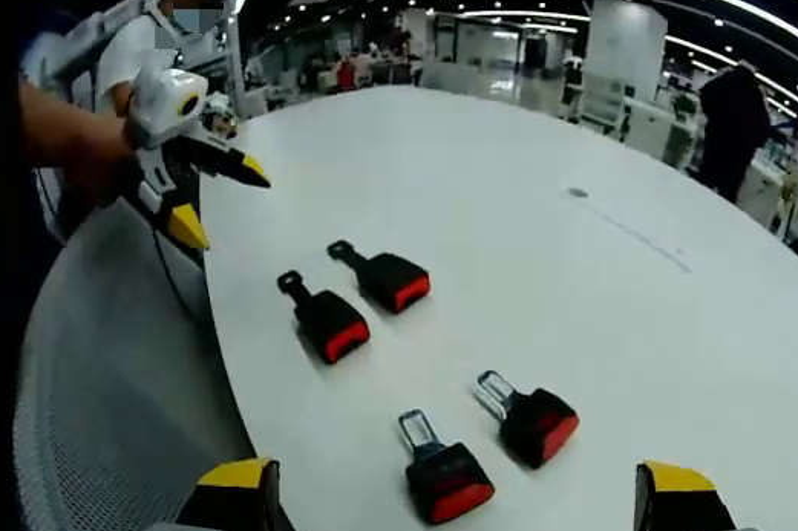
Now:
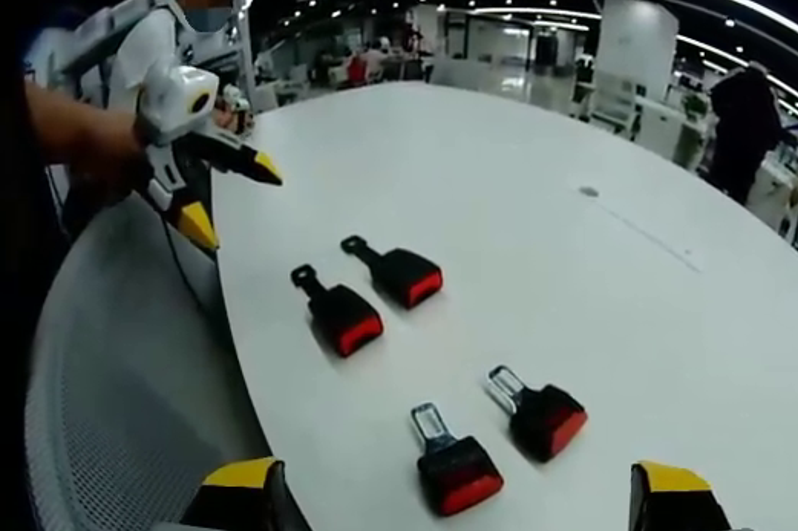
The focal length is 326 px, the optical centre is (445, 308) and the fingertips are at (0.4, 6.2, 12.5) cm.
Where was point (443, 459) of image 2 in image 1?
[432, 466]
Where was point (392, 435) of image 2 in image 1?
[381, 442]
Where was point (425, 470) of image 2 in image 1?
[413, 478]
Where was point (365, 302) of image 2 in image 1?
[351, 307]
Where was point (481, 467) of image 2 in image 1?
[471, 474]
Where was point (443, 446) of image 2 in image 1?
[432, 453]
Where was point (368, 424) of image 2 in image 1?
[356, 432]
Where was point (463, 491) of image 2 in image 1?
[453, 499]
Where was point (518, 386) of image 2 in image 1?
[508, 391]
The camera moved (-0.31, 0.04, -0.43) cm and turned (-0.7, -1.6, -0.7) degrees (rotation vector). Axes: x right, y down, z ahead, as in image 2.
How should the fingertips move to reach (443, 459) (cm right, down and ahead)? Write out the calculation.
Match in image 1: (432, 466)
Lens distortion: small
With the camera's turn undone = (432, 466) rotated by (0.7, 1.6, 0.7) degrees = (439, 461)
Disparity in x = 439 - 443 = -4 px, too small to triangulate
Depth by eye: about 20.8 cm
Right of the camera: about -0.1 cm
Down from the camera: about 10.4 cm
Offset = (right, down, depth) - fingertips = (-0.1, 10.4, 20.8) - (0.4, 6.2, 12.5) = (-0.5, 4.2, 8.3) cm
Would closing now pinch that exact spot? no
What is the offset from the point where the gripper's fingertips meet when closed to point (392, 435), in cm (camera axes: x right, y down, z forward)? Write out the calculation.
Match in image 1: (381, 442)
Lens distortion: small
With the camera's turn undone = (381, 442) rotated by (0.7, 1.6, 0.7) degrees = (389, 436)
Disparity in x = 389 - 392 = -3 px, too small to triangulate
Depth by eye: about 24.3 cm
Right of the camera: about -4.2 cm
Down from the camera: about 10.1 cm
Offset = (right, down, depth) - fingertips = (-4.2, 10.1, 24.3) - (0.4, 6.2, 12.5) = (-4.6, 3.9, 11.8) cm
Would closing now pinch that exact spot? no
